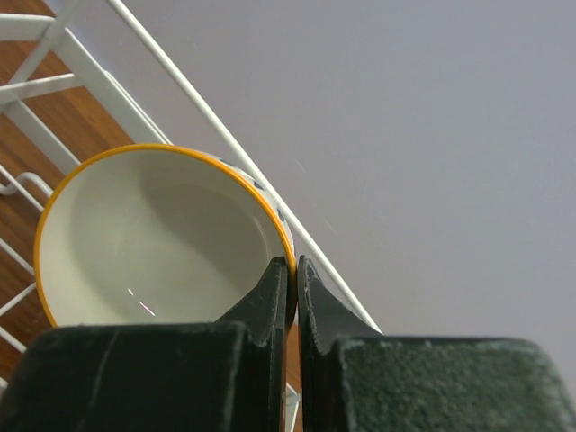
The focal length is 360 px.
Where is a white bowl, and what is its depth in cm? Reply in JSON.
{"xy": [158, 233], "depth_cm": 17.2}
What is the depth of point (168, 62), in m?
0.154
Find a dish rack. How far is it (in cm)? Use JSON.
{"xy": [19, 27], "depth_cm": 14.7}
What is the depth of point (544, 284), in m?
0.371
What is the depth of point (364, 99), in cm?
31.8
